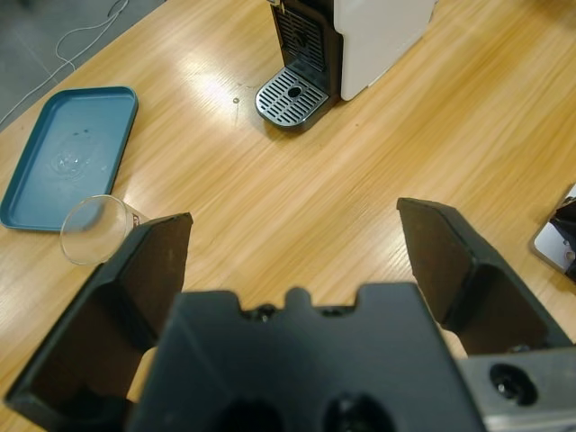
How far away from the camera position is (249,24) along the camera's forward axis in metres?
0.439

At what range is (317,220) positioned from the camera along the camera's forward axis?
0.324m

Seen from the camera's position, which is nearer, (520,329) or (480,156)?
(520,329)

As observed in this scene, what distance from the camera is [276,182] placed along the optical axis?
1.136 ft

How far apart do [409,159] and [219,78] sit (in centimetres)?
30.7

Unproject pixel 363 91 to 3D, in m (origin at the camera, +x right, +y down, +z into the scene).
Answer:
(0.097, -0.199, 0.373)

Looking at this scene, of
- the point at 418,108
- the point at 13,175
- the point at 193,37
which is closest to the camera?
the point at 418,108

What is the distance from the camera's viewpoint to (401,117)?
0.354 metres

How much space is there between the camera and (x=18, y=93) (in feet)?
5.252

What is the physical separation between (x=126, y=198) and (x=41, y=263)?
138 mm

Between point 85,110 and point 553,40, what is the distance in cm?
71.4

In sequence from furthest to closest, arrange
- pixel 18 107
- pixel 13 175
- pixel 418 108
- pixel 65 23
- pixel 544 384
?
pixel 65 23 > pixel 18 107 > pixel 13 175 > pixel 418 108 > pixel 544 384

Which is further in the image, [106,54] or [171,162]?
[106,54]

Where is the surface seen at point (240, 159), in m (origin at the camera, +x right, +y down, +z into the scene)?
(-0.072, -0.100, 0.362)

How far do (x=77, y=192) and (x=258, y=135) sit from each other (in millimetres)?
267

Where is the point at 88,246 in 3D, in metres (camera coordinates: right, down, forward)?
(-0.218, 0.014, 0.283)

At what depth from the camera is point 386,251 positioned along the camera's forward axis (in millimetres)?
303

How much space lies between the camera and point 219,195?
1.146 ft

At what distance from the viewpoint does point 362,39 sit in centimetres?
29.3

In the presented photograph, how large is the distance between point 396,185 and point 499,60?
24.6 centimetres

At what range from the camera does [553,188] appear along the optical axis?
0.988 ft

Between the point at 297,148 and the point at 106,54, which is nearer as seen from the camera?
the point at 297,148

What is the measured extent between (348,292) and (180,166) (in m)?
0.279
